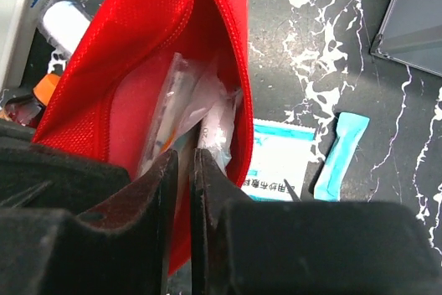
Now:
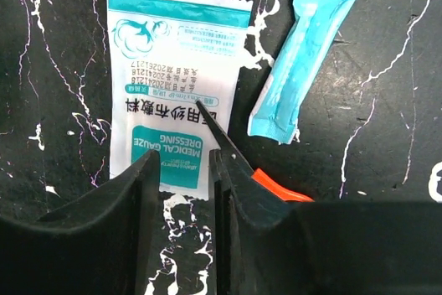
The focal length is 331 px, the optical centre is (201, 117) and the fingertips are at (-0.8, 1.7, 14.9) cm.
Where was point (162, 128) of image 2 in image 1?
[263, 196]
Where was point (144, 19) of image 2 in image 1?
[259, 136]
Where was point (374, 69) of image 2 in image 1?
[376, 162]
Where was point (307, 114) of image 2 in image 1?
[344, 187]
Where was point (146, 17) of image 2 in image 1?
[261, 134]
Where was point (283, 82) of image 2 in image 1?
[331, 169]
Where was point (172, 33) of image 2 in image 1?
[273, 143]
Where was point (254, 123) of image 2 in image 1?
[317, 192]
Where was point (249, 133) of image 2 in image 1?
[314, 197]
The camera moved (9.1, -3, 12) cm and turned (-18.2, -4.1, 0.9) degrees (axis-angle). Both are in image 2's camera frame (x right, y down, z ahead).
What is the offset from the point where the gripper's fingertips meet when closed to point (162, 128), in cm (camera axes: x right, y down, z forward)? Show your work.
Match in image 1: (263, 196)
Lens distortion: small
Without the rotation = (263, 196) rotated by (18.2, 4.1, -0.9) degrees = (287, 89)
Parallax in x = 287 - 162 = 125 px
Pixels from centre = 287 - 201 = 86 px
Depth = (focal length · move right - pixels from centre · move ahead) / parallax = (331 · 9.1 - 86 · 12) / 125 = (3012.1 - 1032) / 125 = 1980.1 / 125 = 15.8 cm
Right of the camera = (x - centre x) · depth / focal length = (162 - 201) · 15.8 / 331 = -1.9 cm
Down from the camera = (y - centre y) · depth / focal length = (128 - 117) · 15.8 / 331 = 0.5 cm
Offset = (right, down, depth) - fingertips = (-1.9, 0.5, 15.8) - (-0.8, 1.7, 14.9) = (-1.1, -1.2, 0.9) cm
Is that point where the fingertips would close? maybe
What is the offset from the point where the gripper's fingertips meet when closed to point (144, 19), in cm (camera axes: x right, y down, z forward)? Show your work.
Match in image 1: (259, 136)
Lens distortion: small
Without the rotation = (259, 136) rotated by (18.2, 4.1, -0.9) degrees = (286, 27)
Parallax in x = 286 - 144 = 142 px
Pixels from centre = 286 - 201 = 85 px
Depth = (focal length · move right - pixels from centre · move ahead) / parallax = (331 · 9.1 - 85 · 12) / 142 = (3012.1 - 1020) / 142 = 1992.1 / 142 = 14.0 cm
Right of the camera = (x - centre x) · depth / focal length = (144 - 201) · 14.0 / 331 = -2.4 cm
Down from the camera = (y - centre y) · depth / focal length = (19 - 117) · 14.0 / 331 = -4.1 cm
Offset = (right, down, depth) - fingertips = (-2.4, -4.1, 14.0) - (-0.8, 1.7, 14.9) = (-1.6, -5.8, -0.9) cm
Is that point where the fingertips would close? no
